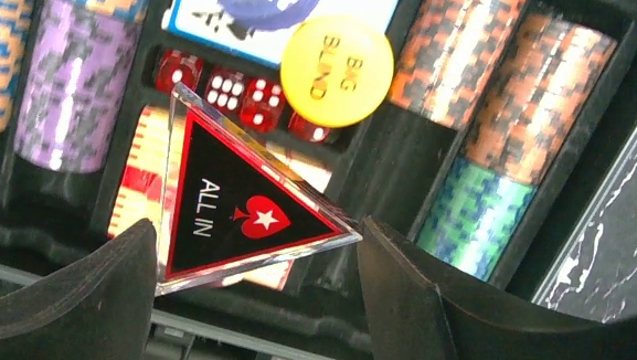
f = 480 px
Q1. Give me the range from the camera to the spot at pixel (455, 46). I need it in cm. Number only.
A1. 19.9

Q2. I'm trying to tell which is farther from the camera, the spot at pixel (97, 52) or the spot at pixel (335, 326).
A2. spot at pixel (335, 326)

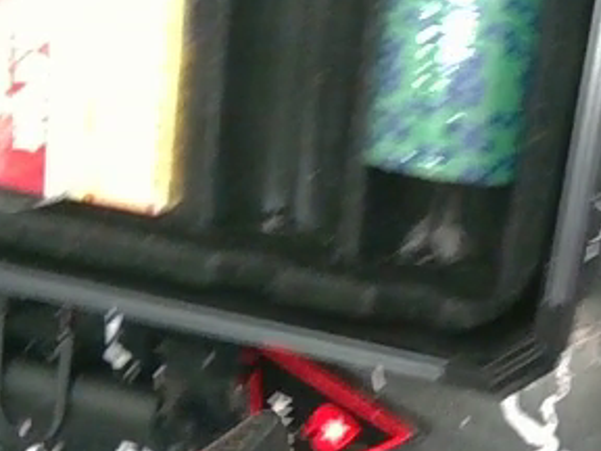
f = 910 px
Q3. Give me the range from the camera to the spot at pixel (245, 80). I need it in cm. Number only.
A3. 26.5

